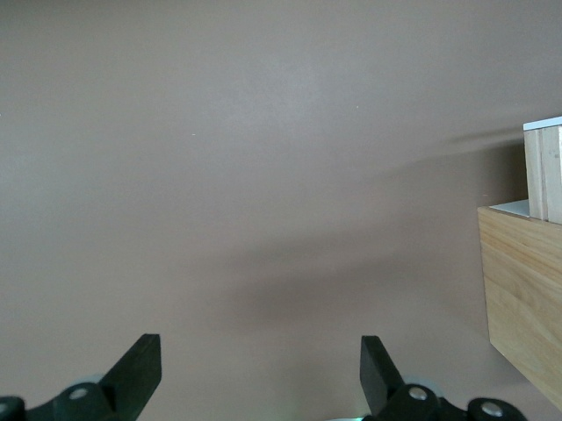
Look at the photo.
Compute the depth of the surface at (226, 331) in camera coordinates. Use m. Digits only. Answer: 0.629
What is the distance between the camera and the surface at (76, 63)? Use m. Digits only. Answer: 0.553
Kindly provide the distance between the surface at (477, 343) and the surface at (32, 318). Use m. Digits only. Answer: 0.833
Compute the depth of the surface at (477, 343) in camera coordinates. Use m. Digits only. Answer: 0.623
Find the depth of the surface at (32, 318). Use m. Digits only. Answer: 0.636
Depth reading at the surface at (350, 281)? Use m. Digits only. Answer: 0.608
